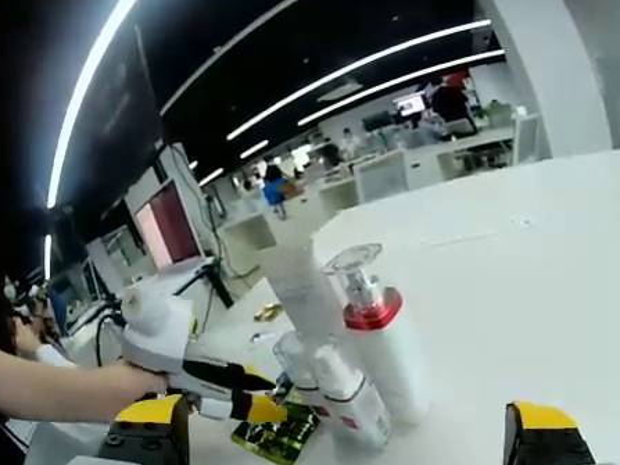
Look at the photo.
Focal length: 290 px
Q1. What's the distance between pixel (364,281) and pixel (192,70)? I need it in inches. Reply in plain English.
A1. It comes to 152.6 in.

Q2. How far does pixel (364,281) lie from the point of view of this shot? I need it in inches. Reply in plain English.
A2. Close to 7.5 in.

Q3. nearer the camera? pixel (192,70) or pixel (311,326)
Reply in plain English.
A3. I'd say pixel (311,326).

